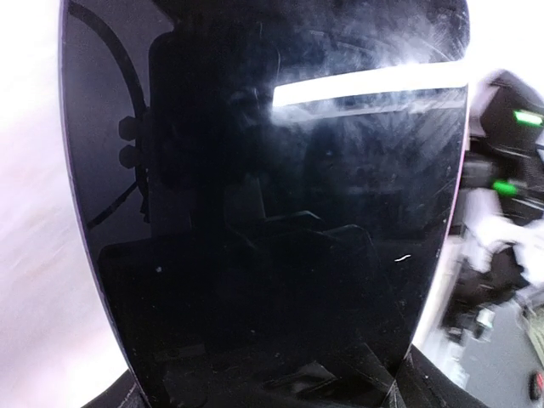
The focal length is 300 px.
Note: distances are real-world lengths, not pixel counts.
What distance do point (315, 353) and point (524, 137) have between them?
24.0 centimetres

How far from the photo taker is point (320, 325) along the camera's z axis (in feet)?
0.206

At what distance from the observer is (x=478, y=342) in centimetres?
42.5

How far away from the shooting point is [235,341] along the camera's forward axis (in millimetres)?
61

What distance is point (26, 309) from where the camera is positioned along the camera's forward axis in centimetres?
20.1

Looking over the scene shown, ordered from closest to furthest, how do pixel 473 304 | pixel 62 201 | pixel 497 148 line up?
pixel 497 148 → pixel 62 201 → pixel 473 304

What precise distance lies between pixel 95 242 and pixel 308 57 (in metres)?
0.051

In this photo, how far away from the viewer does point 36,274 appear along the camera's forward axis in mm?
222

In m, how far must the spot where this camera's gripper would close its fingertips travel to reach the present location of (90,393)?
0.222

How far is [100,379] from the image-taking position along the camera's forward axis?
205 millimetres

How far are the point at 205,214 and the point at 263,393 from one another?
0.049 meters

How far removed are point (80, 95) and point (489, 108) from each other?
26.6cm

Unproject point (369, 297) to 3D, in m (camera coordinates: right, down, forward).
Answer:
(0.021, 0.021, 0.062)

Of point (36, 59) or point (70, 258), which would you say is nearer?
point (70, 258)

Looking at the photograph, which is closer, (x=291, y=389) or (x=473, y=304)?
(x=291, y=389)

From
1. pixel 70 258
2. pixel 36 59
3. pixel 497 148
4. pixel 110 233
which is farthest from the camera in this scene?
pixel 36 59

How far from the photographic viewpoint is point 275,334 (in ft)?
0.203

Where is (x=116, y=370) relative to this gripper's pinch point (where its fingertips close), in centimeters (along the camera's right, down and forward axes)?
(-14.1, 9.8, 12.2)

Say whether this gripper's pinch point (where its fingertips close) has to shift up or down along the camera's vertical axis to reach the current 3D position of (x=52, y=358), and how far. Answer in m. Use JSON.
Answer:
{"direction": "down", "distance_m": 0.087}

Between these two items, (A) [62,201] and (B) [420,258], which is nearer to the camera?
(B) [420,258]

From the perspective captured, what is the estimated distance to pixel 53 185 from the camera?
0.270 metres

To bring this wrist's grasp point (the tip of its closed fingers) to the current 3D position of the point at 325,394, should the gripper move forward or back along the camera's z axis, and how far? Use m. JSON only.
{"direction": "back", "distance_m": 0.025}

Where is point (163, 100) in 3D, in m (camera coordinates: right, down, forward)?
(-0.018, -0.017, 0.046)

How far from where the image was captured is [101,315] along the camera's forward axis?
235 millimetres

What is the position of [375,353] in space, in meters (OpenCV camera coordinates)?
(0.026, 0.038, 0.067)

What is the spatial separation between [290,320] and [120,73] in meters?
0.058
